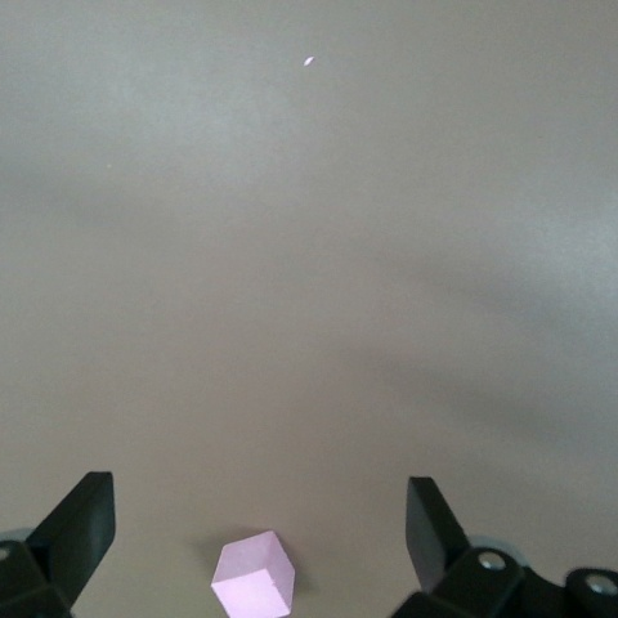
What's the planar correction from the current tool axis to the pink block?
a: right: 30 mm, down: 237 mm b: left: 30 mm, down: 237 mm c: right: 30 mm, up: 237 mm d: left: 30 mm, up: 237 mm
b: left: 30 mm, down: 237 mm

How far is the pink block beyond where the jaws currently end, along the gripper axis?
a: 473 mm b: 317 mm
b: 317 mm

